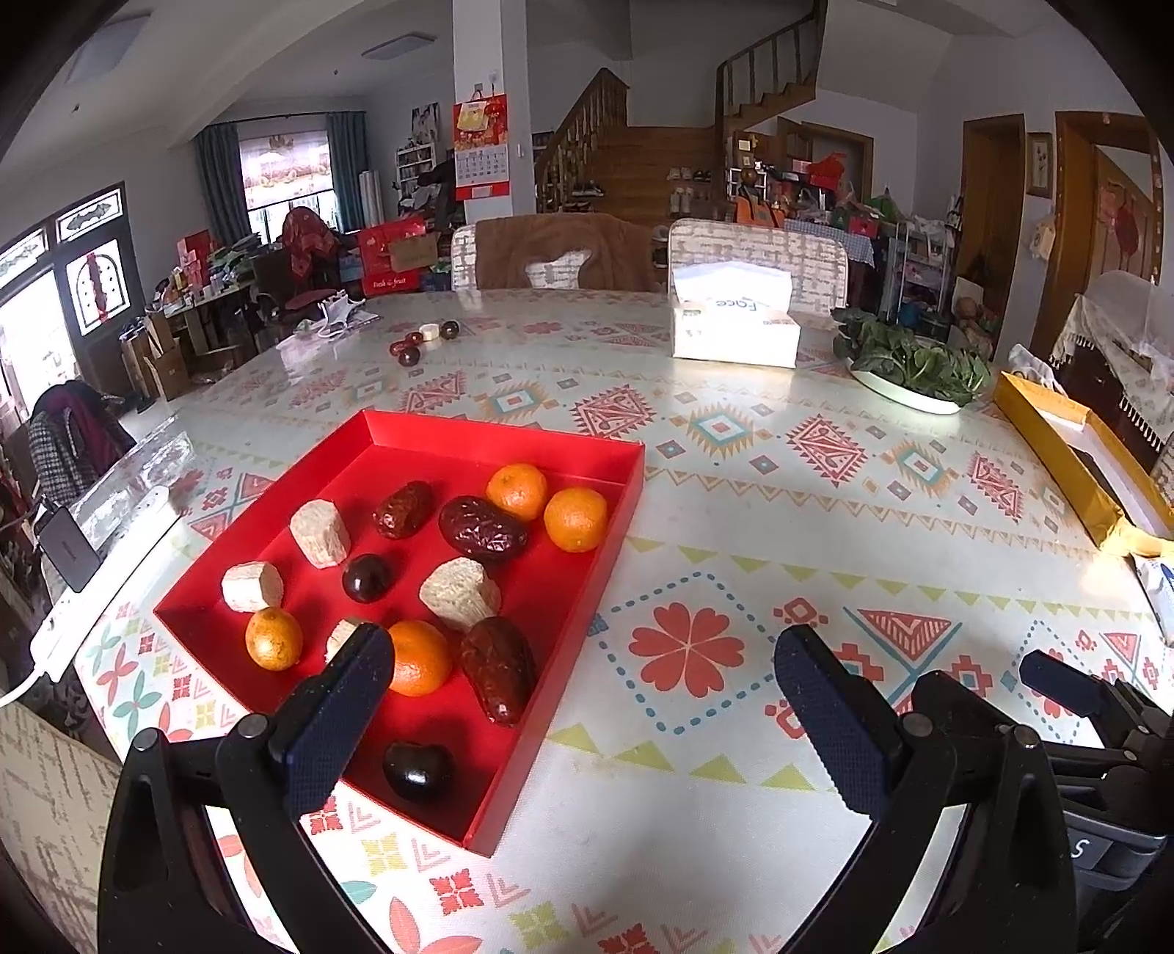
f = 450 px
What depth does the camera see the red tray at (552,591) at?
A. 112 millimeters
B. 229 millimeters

B. 229 millimeters

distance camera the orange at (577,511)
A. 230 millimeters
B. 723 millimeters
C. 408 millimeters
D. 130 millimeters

A. 230 millimeters

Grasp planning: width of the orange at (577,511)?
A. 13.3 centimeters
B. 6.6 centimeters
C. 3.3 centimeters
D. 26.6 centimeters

C. 3.3 centimeters

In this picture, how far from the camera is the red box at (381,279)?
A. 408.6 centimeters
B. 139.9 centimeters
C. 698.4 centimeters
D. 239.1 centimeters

D. 239.1 centimeters

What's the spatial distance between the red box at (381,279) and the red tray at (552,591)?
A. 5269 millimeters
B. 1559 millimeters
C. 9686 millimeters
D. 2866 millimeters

D. 2866 millimeters

